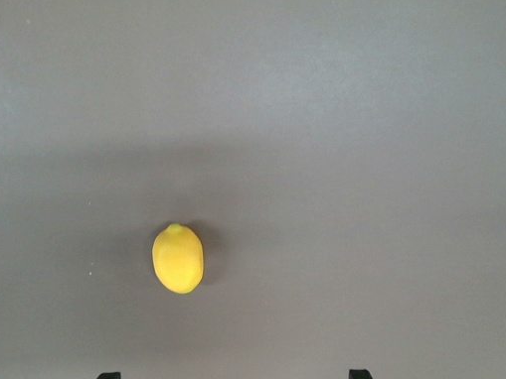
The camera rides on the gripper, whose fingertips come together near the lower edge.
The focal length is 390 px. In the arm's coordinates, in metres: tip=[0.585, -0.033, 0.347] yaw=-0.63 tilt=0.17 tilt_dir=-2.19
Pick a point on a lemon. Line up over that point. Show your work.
Lemon: pixel (177, 250)
Spot straight below the gripper: (248, 206)
Gap right in the image: about -0.085 m
Gap up in the image: about -0.040 m
Image right, in the arm's axes = (cos(yaw), sin(yaw)) = (cos(-0.63), sin(-0.63)) = (0.808, -0.589)
Image up, in the arm's axes = (-sin(yaw), cos(yaw)) = (0.589, 0.808)
Move = gap right * image right + gap up * image up = -0.085 * (0.808, -0.589) + (-0.040) * (0.589, 0.808) = (-0.092, 0.018) m
New position = tip + move = (0.585, -0.033) + (-0.092, 0.018) = (0.493, -0.015) m
Length of the move = sqrt((-0.092)^2 + 0.018^2) = 0.094 m
Lined up already (within 0.02 m)? 0.094 >= 0.02, so no
